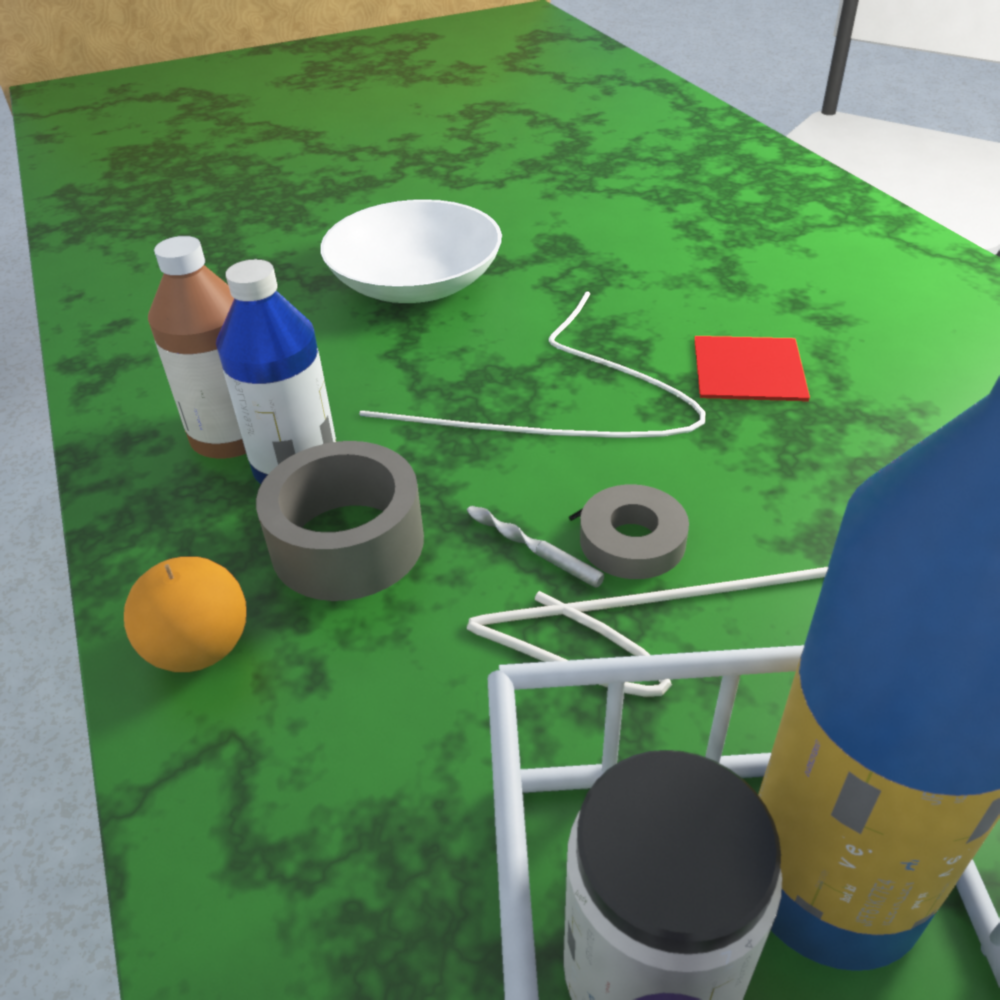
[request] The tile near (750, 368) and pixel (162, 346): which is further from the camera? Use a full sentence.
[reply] In terms of distance to the camera, between the tile near (750, 368) and pixel (162, 346) the larger belongs to the tile near (750, 368).
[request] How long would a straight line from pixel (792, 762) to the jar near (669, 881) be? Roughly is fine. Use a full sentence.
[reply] As the crow flies, pixel (792, 762) to the jar near (669, 881) is 76mm.
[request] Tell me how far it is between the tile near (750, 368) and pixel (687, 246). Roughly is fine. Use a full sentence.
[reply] The distance separating the tile near (750, 368) and pixel (687, 246) is roughly 220mm.
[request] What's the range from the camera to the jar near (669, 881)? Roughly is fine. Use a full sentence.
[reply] The camera sees the jar near (669, 881) at a depth of 329mm.
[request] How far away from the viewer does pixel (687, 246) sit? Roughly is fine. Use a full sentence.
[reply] The range from the camera to pixel (687, 246) is 930mm.
